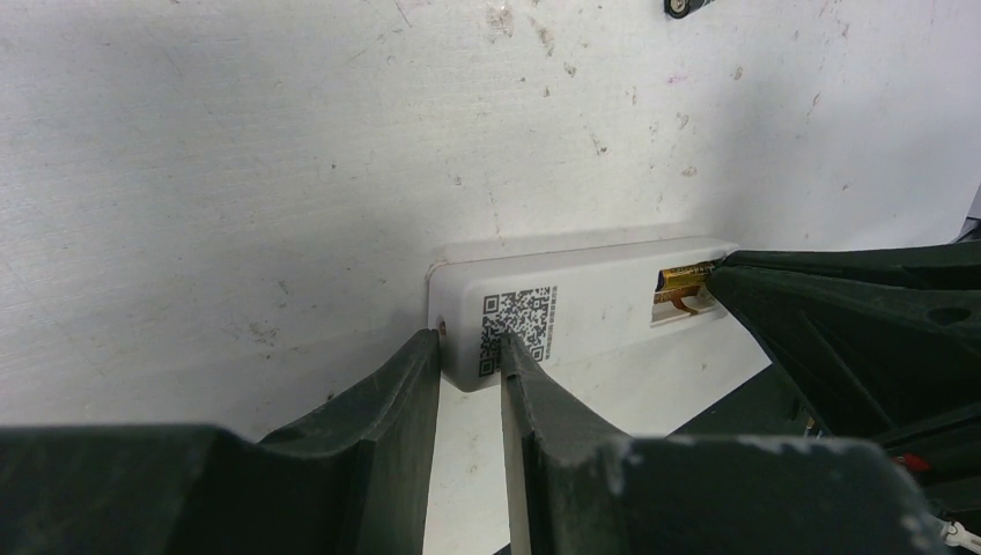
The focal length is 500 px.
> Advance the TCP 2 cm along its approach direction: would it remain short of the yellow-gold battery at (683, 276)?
yes
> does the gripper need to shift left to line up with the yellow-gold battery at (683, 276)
no
